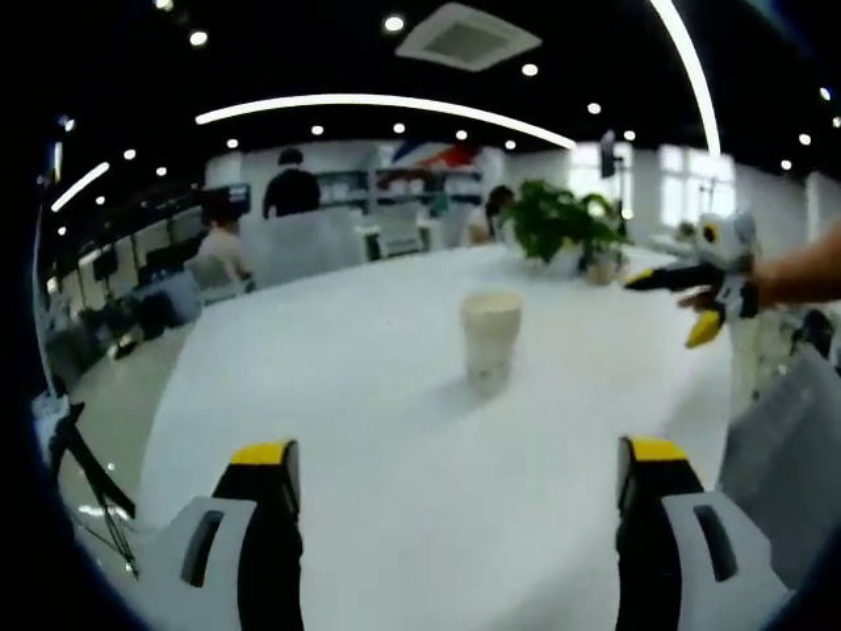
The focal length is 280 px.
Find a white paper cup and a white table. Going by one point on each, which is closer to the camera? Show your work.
White paper cup: pixel (490, 338), depth ≈ 30.4 cm
White table: pixel (381, 526), depth ≈ 17.7 cm
Comparison: 17.7 < 30.4
Closer: white table
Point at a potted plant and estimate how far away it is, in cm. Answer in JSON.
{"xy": [559, 224], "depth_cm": 71.2}
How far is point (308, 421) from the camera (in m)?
0.291
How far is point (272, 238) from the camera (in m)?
0.895
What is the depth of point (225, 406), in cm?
29.5
